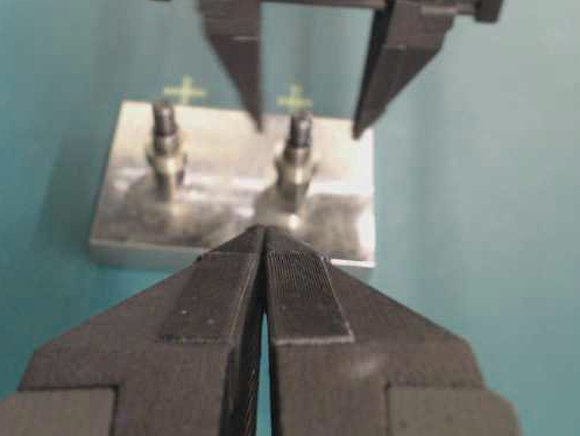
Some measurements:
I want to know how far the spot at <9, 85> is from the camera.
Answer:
468 mm
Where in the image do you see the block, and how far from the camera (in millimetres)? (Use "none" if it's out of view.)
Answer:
<226, 205>, 394 mm
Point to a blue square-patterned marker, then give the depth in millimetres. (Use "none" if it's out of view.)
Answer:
none
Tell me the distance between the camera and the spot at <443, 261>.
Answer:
416 mm
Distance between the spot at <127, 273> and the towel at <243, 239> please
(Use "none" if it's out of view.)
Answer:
none
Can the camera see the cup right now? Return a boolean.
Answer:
false
